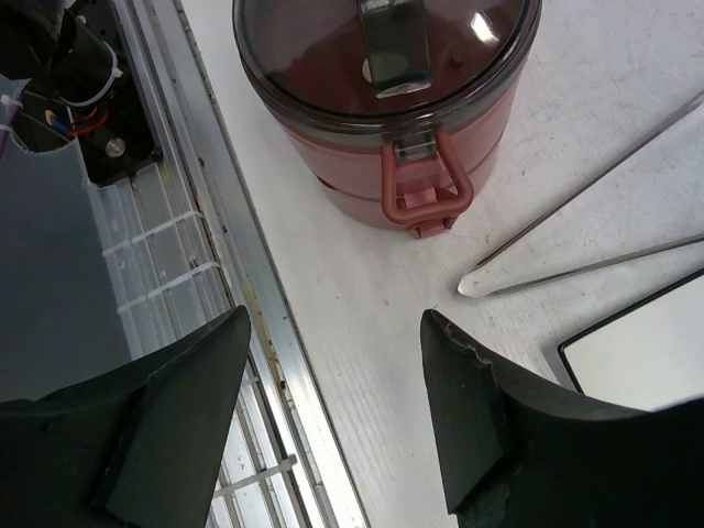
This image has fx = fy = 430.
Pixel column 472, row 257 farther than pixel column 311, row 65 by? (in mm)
121 mm

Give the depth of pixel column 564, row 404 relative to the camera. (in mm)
70 mm

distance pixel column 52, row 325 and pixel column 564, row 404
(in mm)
429 mm

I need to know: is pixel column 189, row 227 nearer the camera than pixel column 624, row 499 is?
No

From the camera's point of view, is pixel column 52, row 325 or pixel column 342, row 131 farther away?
Pixel column 52, row 325

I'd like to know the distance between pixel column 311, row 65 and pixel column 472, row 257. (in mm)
182 mm

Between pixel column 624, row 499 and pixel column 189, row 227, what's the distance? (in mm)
370 mm

